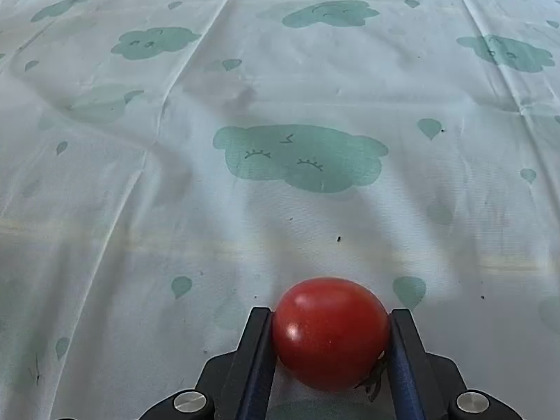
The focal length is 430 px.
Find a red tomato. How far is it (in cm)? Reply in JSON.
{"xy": [327, 324], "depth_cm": 10.3}
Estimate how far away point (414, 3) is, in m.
0.287
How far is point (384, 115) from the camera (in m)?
0.197
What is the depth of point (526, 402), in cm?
11.2
